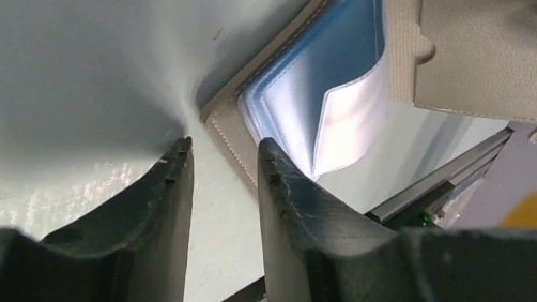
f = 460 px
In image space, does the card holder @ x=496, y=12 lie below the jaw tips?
No.
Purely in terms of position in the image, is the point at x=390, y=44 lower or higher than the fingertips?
The point at x=390, y=44 is higher in the image.
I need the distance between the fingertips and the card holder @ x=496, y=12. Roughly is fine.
Something like 109 millimetres.
